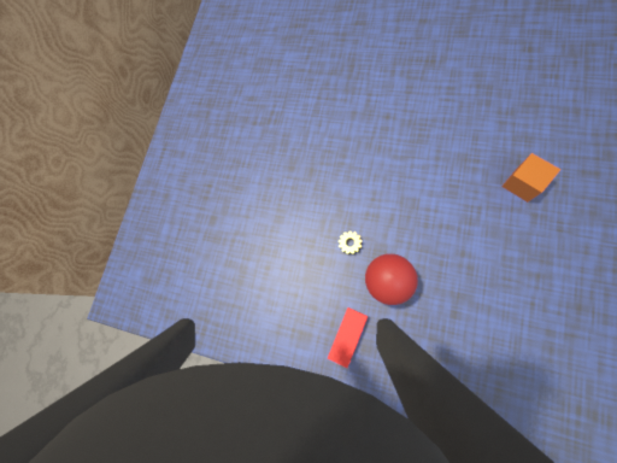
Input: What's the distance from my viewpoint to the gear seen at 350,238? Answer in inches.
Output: 13in from the camera.
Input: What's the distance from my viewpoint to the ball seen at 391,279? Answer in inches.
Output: 11in from the camera.
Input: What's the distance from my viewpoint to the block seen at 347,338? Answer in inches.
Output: 12in from the camera.
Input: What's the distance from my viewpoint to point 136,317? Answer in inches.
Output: 15in from the camera.
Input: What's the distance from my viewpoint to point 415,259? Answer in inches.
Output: 13in from the camera.
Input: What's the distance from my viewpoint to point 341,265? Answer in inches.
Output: 13in from the camera.
